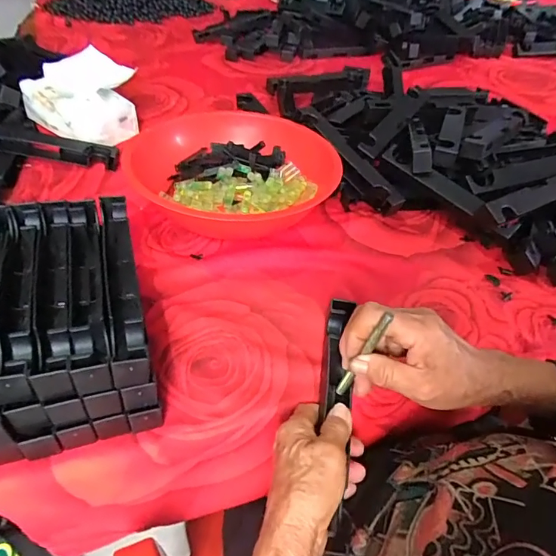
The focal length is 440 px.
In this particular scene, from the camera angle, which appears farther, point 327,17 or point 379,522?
point 327,17

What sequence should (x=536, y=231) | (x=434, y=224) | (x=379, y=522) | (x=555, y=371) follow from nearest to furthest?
(x=379, y=522) → (x=555, y=371) → (x=536, y=231) → (x=434, y=224)

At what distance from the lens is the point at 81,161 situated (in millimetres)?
612

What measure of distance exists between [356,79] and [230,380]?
0.717 metres

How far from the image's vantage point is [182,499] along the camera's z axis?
14.83 inches

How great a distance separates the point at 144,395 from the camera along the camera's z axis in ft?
1.068

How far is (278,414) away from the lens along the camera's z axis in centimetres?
37.5

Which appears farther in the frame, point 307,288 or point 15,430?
point 307,288

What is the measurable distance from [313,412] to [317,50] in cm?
99.1

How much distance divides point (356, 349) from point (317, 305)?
5.08 inches

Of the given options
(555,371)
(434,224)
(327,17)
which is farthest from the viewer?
(327,17)

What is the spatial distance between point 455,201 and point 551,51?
966mm

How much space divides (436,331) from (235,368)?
0.584 ft

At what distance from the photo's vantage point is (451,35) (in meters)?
1.110

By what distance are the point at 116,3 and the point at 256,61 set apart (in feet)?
1.707

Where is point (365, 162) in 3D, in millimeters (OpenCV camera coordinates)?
(118, -155, 585)

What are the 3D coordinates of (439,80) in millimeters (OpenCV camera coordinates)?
(388, -474, 1050)

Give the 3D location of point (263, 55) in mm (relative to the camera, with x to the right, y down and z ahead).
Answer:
(-34, -535, 1053)

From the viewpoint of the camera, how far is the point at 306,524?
10.39 inches

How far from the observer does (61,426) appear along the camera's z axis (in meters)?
0.311

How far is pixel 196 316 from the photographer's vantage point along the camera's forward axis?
43.4 centimetres

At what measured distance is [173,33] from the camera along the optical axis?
3.917 feet
